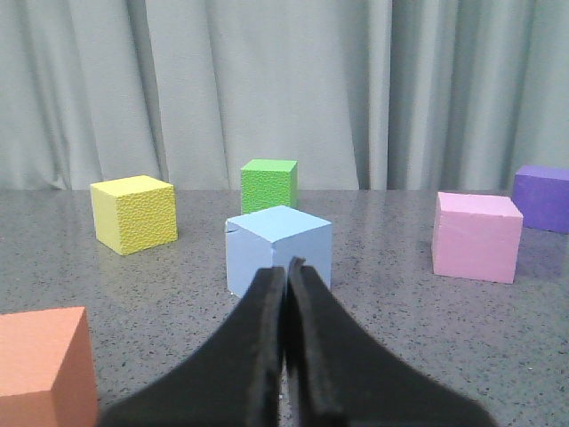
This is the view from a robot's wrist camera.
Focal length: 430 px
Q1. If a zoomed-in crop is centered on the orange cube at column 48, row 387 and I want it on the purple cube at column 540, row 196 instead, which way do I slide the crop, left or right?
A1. right

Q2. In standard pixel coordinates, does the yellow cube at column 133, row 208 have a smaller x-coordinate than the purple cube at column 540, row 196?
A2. yes

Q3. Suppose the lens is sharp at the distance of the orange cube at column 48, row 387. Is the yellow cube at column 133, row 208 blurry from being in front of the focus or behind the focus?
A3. behind the focus

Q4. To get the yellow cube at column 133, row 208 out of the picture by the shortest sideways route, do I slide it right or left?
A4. left

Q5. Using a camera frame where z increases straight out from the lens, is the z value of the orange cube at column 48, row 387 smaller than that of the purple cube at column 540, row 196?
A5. yes

